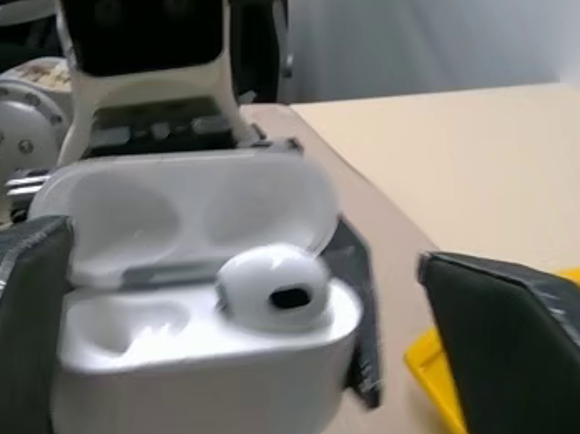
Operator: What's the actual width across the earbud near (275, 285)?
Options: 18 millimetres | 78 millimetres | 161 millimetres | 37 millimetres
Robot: 18 millimetres
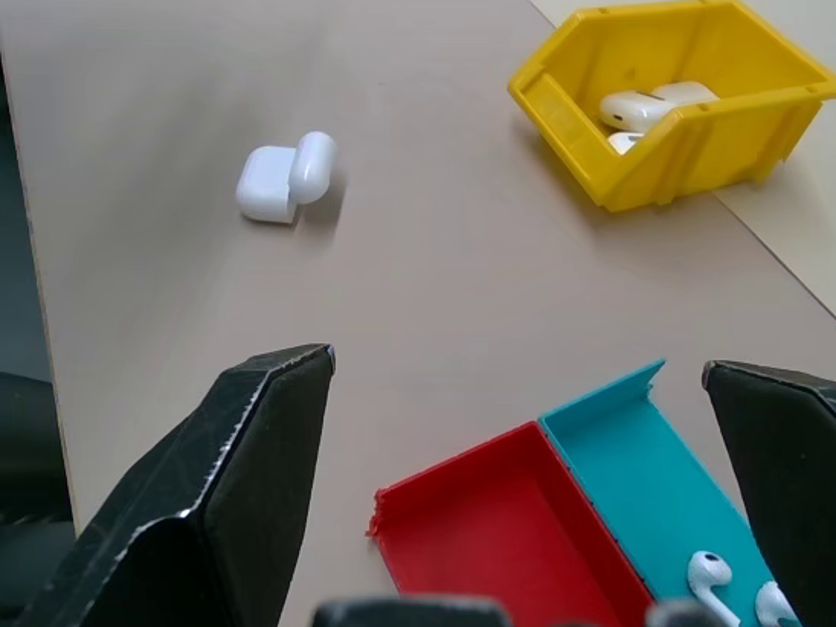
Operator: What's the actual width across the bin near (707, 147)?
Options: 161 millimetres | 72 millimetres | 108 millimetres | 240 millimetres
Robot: 161 millimetres
